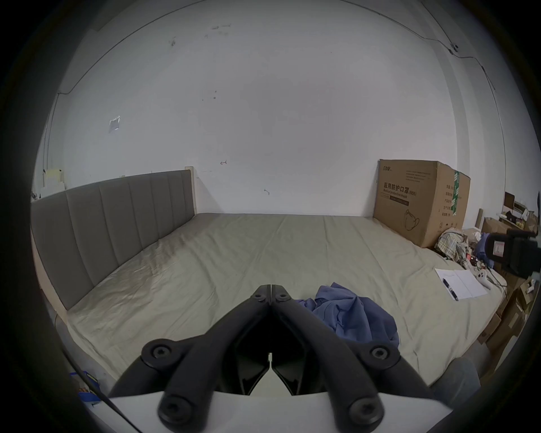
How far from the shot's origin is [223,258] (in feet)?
1.98

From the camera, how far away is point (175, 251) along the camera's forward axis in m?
0.62

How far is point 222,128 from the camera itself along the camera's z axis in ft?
3.50

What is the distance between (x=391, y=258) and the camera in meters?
0.58

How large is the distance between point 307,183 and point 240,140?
0.60 meters

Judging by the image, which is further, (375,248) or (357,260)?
(375,248)

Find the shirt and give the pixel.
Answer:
(356, 315)

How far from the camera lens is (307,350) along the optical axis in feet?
0.17

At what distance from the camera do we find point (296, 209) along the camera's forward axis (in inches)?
48.34

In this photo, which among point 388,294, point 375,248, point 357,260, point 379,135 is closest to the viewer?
point 388,294

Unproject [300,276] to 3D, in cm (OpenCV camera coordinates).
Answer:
(9.9, 19.9, 50.5)

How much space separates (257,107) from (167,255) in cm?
112.6

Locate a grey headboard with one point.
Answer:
[112,225]

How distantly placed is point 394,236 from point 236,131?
1.30 meters

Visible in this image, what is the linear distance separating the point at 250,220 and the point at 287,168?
469mm

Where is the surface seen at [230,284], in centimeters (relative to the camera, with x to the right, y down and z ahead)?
(-12.5, 20.8, 46.0)

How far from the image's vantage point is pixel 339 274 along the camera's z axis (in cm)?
50.6

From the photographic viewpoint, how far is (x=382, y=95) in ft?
2.86
